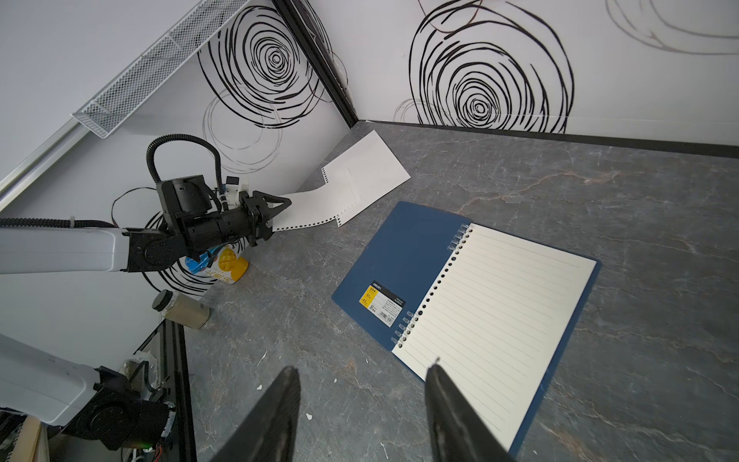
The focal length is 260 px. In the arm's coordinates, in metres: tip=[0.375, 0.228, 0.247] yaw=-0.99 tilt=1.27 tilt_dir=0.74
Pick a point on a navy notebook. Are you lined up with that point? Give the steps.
Navy notebook: at (399, 256)
Where the gripper would land if it went straight down: (474, 451)
Error right in the image ≈ -0.052 m
Error up in the image ≈ 0.233 m
Image right, in the arm's axes = (cos(yaw), sin(yaw)) = (cos(-0.99), sin(-0.99)) = (0.549, -0.836)
Image up, in the arm's axes = (-sin(yaw), cos(yaw)) = (0.836, 0.549)
Move = error right * image right + error up * image up = -0.052 * (0.549, -0.836) + 0.233 * (0.836, 0.549) = (0.166, 0.171) m
Goal = tip + move = (0.375, 0.228) + (0.166, 0.171) = (0.541, 0.399) m
Length of the move = sqrt(0.166^2 + 0.171^2) = 0.238 m
Lined up (within 0.02 m)? 0.238 >= 0.02, so no
